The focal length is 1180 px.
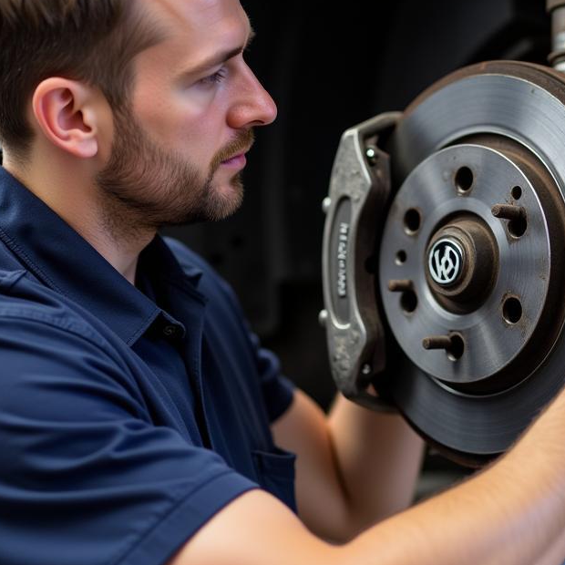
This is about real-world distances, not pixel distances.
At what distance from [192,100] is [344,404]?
0.43 meters

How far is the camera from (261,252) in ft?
4.37

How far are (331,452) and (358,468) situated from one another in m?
0.04

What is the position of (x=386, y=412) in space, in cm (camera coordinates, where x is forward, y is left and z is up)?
(110, -10, -12)

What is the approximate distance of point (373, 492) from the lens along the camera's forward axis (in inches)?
49.0

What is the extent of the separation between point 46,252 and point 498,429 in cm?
39

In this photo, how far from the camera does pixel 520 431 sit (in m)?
0.94

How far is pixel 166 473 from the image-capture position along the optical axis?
0.75 m

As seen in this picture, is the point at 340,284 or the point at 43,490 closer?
the point at 43,490

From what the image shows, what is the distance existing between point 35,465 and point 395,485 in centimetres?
57

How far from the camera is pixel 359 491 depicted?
4.10 feet

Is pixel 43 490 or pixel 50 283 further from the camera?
pixel 50 283

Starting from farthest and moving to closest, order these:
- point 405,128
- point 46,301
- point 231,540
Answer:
point 405,128 > point 46,301 > point 231,540

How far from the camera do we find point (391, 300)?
1016mm

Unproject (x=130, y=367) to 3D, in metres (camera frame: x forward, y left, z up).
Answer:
(0.89, 0.11, -0.06)

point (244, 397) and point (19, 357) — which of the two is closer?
point (19, 357)

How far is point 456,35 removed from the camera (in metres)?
1.20

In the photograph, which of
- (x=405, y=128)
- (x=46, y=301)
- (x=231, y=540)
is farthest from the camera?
(x=405, y=128)

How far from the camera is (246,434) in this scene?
3.55 feet

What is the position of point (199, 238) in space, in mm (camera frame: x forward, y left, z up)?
(1279, 90, 48)

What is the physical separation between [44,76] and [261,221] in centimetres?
43

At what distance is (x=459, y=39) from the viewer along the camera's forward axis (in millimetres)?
1197

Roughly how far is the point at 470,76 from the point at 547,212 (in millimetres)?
154
